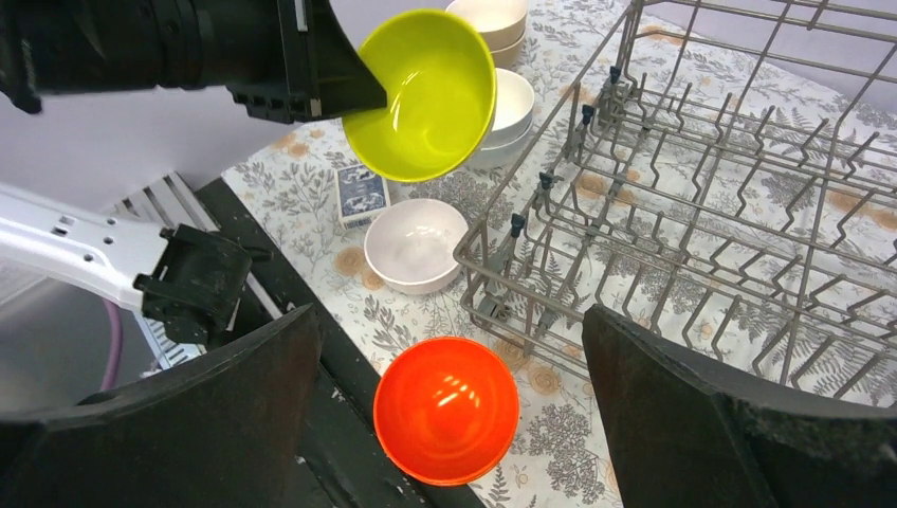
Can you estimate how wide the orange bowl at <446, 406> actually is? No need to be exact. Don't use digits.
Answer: eleven centimetres
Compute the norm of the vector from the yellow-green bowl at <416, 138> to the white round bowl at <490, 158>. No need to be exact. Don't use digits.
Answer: twenty-three centimetres
